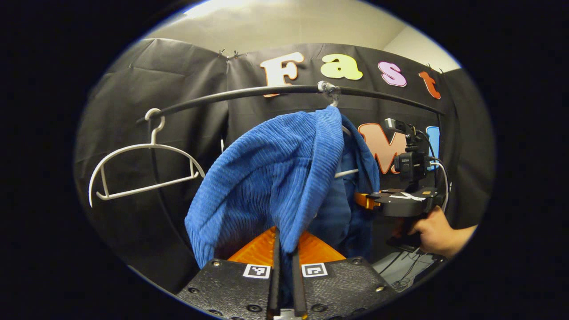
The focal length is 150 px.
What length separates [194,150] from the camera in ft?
1.760

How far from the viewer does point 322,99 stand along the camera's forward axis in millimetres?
599

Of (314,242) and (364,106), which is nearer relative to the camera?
(314,242)

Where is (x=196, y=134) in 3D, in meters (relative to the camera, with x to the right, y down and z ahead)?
(-0.397, -0.140, 0.538)

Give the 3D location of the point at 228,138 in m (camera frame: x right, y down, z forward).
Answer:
(-0.304, -0.147, 0.713)

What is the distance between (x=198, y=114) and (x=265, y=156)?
61.8 centimetres

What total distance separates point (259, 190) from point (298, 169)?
4.3cm

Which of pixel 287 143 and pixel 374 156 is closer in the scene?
pixel 287 143

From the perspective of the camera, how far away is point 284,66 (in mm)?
618

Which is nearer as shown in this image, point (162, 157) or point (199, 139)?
point (162, 157)

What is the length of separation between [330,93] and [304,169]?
0.171m

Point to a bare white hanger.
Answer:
[142, 169]

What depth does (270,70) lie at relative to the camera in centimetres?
64.1

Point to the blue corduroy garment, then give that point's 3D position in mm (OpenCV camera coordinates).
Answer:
(275,178), at (-8, 16, 130)

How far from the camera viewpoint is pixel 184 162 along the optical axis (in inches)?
18.73

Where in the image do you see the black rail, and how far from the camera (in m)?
(249,92), 0.205 m

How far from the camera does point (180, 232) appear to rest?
16.37 inches

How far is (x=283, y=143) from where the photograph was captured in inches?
5.04

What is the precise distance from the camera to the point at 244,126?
69.9 cm

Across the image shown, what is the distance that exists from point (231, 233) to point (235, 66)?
3.371 ft
